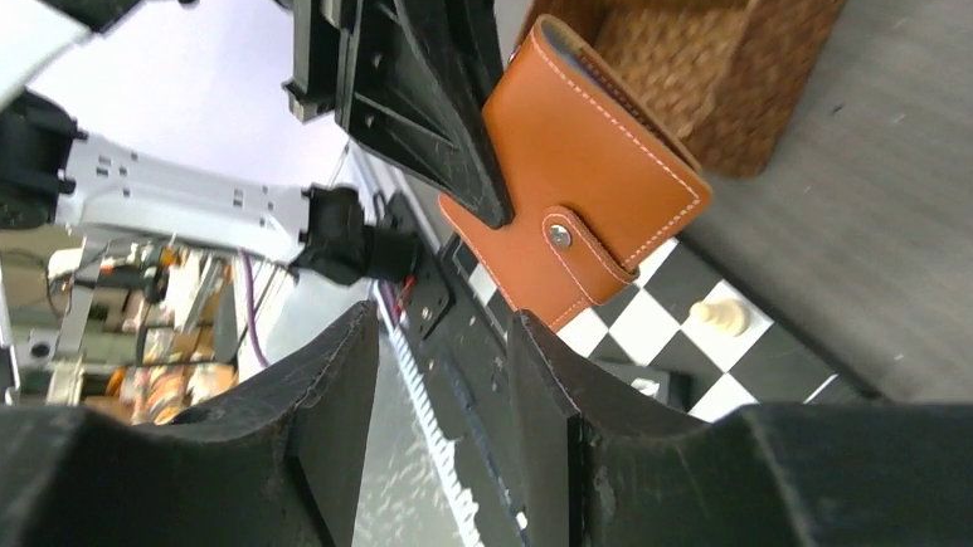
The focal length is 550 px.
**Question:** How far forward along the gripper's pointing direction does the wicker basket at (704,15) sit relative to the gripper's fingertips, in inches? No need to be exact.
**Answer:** 11in.

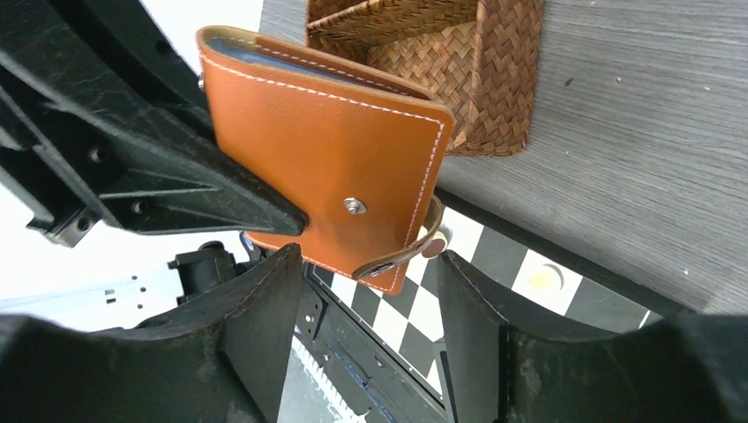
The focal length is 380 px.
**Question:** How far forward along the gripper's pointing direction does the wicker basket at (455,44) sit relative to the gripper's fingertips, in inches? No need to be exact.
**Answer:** 9in.

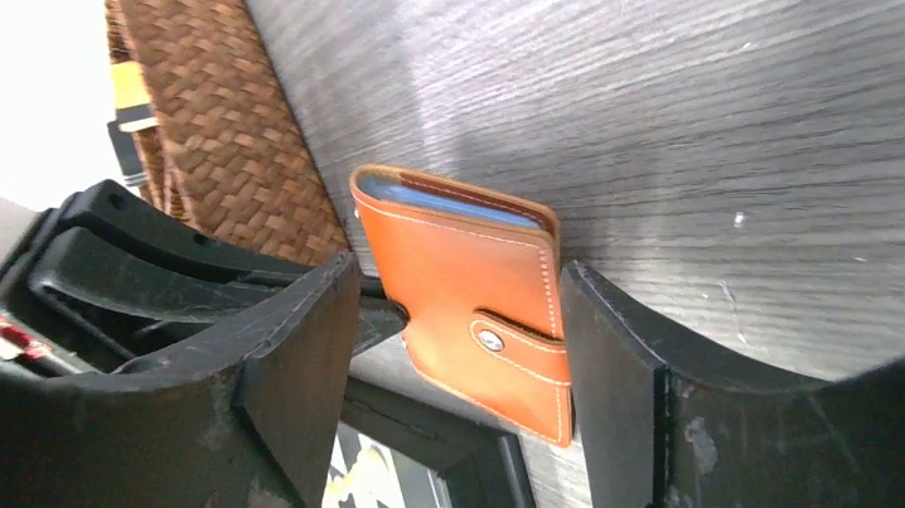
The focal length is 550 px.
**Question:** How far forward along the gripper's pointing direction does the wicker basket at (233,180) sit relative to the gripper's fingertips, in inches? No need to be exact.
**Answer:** 5in.

